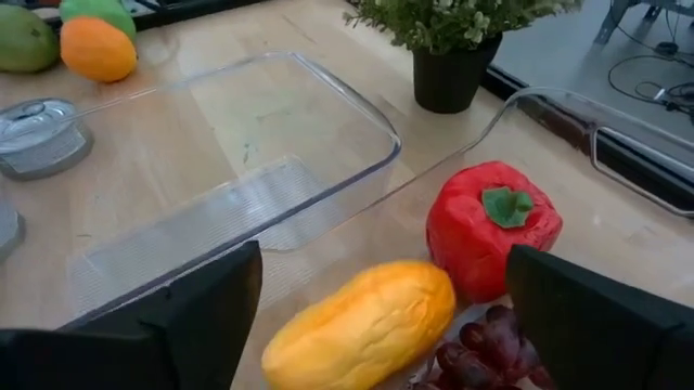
Listing them left to right as the camera sees them, which should I name first, the red pepper seen at (x=493, y=226) or the yellow mango seen at (x=363, y=323)?

the yellow mango

If the arm swaps the places of the red pepper seen at (x=493, y=226) and the yellow mango seen at (x=363, y=323), which way does the yellow mango seen at (x=363, y=323) travel in the image, left or right?

right

